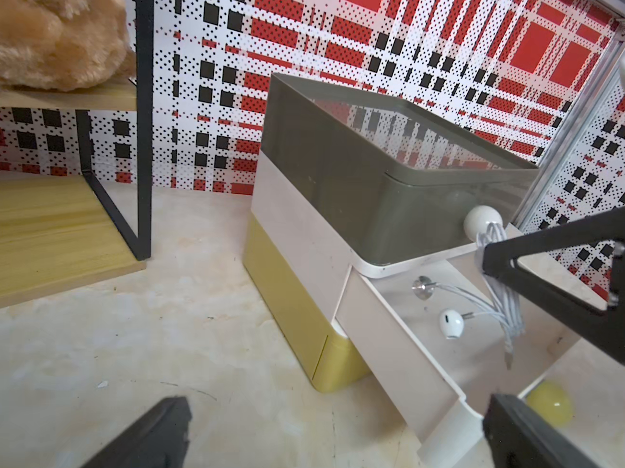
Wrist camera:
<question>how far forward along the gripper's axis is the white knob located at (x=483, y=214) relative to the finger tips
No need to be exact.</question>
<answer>17 cm.</answer>
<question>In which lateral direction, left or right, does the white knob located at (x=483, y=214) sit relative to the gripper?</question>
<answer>Right.</answer>
